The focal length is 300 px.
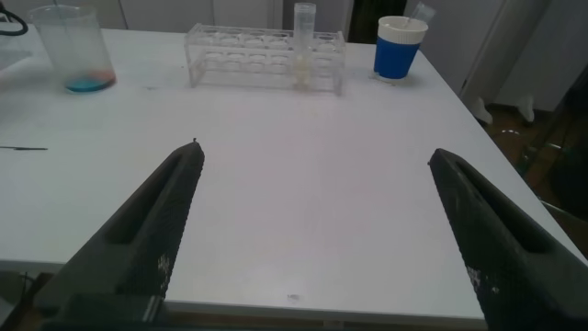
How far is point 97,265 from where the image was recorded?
2.57 inches

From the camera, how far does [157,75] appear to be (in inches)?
19.58

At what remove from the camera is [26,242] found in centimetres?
25.3

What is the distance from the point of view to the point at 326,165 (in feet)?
1.132

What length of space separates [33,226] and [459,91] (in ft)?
5.848

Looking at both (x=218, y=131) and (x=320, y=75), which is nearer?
(x=218, y=131)

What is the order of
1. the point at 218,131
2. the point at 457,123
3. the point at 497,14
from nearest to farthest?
the point at 218,131 → the point at 457,123 → the point at 497,14

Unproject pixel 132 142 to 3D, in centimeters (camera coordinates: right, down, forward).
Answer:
(-19.5, -3.3, 36.3)

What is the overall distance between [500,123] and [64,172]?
2.046 meters

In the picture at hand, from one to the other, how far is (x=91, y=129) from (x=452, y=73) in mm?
1646

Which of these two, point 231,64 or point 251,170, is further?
point 231,64

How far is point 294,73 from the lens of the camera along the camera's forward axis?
0.467 metres

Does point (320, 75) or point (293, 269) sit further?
point (320, 75)

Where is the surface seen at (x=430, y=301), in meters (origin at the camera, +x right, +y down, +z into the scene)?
(0.107, 0.102, 0.229)

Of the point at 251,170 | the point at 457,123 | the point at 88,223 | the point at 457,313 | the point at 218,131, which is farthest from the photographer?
the point at 457,123

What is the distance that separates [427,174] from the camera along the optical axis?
1.115 feet

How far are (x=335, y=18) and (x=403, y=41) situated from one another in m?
0.791

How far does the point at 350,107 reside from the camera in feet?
1.466

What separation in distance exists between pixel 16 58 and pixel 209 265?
0.566m

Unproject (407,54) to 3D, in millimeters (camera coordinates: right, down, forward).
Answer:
(187, -185, 481)

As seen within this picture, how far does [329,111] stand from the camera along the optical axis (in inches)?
17.12

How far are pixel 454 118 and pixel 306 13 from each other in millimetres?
264

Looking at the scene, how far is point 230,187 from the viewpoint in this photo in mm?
311
